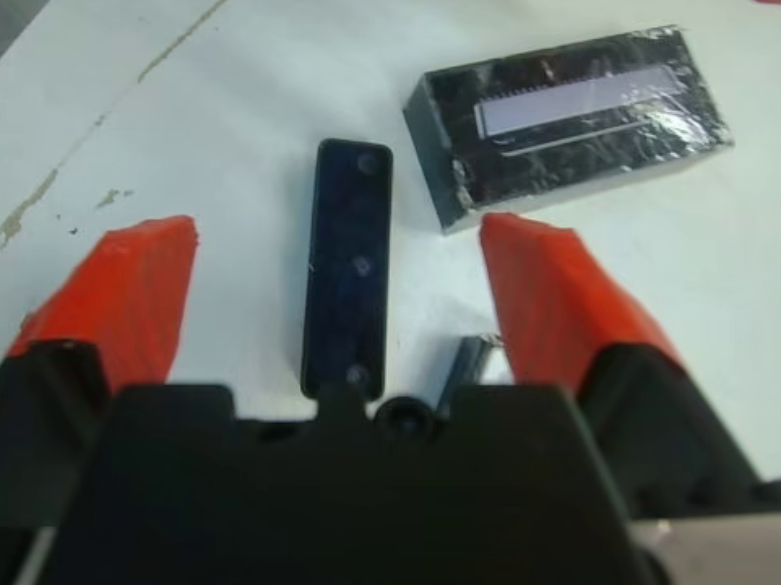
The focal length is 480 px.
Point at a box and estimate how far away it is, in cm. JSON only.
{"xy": [520, 134], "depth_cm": 16.9}
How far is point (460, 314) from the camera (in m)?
0.18
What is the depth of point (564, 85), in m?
0.17
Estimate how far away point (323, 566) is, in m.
0.04
